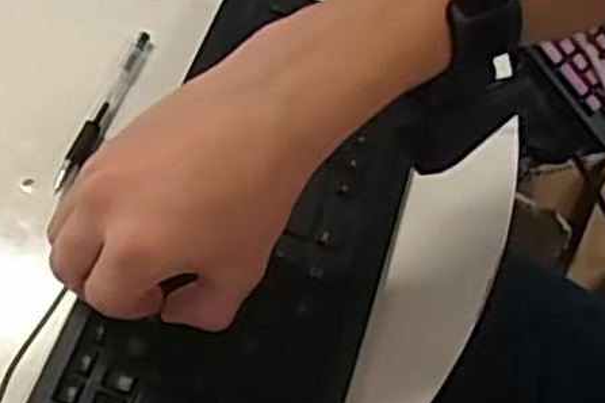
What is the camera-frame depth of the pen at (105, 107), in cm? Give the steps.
Edges: (151, 36), (56, 193)
Real size across the line of sight ≈ 11.1 cm
Apparent size = √((151 - 56)² + (193 - 36)²) = 184 px
Focal length ≈ 890 px
Distance from the camera = focal length · real size / apparent size = 890 · 11.1 / 184 = 53.7 cm
